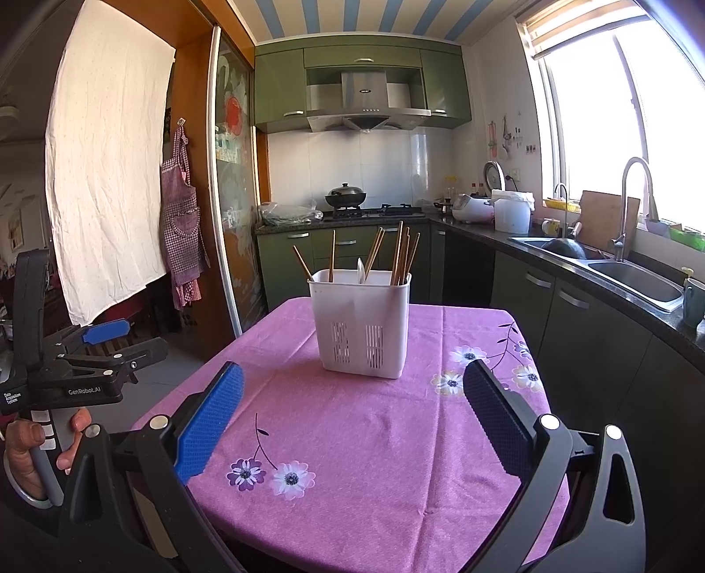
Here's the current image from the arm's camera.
distance camera to the surface at (166,308) - 2054 mm
closest between the surface at (255,407) and the surface at (283,470) - the surface at (283,470)
measured depth of the surface at (119,333) - 214 mm
the surface at (266,398) camera depth - 378 mm
the surface at (316,279) camera range - 419 mm
